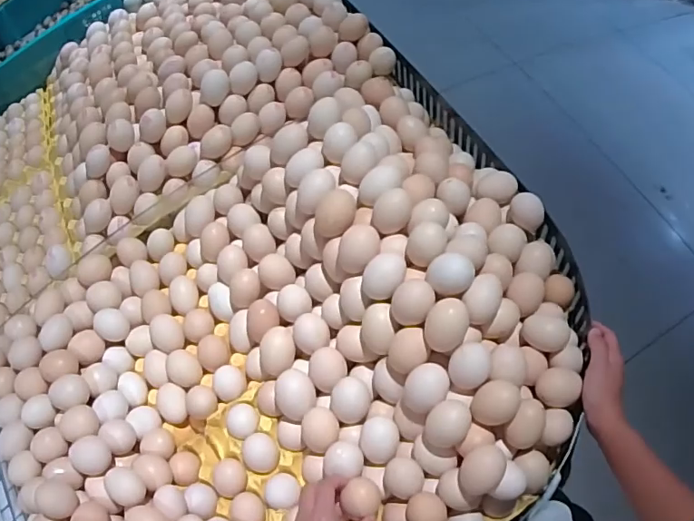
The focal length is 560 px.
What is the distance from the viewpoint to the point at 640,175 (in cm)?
168.3

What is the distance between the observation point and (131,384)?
68.1 centimetres

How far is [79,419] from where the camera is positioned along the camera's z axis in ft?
1.96

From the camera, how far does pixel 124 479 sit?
0.56 meters

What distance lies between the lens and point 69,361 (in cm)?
63.8

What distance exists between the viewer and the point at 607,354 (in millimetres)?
538
